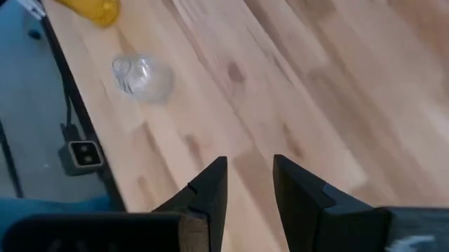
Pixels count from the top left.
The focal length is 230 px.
Looking at the gripper, is the yellow vase at (100, 10) off to its left or its right?
Answer: left
The yellow vase at (100, 10) — depth?
Answer: 37.0 cm
